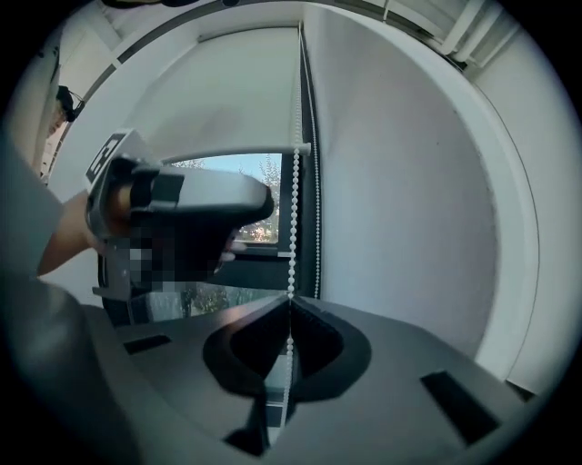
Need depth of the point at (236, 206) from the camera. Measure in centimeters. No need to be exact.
9 centimeters.
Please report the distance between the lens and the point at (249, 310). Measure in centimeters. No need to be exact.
8 centimeters.
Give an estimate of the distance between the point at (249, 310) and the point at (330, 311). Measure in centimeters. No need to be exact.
5 centimeters.
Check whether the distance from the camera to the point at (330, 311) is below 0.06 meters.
Nope.
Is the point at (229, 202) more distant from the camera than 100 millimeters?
Nope.
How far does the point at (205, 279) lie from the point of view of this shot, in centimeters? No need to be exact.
11 centimeters.
